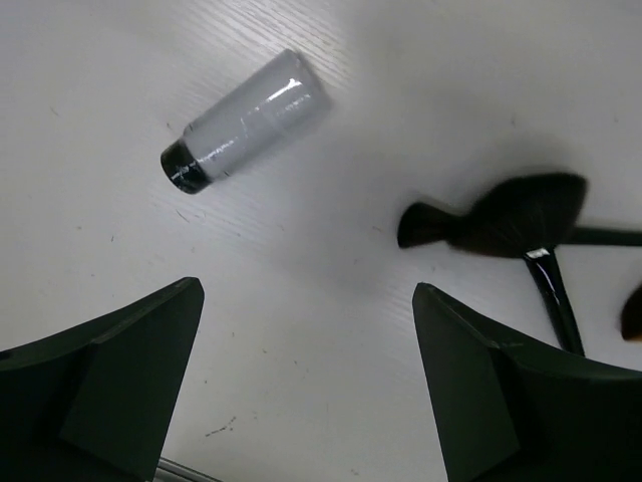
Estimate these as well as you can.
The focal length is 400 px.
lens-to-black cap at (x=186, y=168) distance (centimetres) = 21
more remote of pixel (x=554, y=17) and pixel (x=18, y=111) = pixel (x=18, y=111)
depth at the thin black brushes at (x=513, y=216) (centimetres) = 21
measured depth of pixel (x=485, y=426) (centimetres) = 8
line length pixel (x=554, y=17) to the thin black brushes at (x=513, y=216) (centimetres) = 10
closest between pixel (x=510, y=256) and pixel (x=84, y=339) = pixel (x=84, y=339)
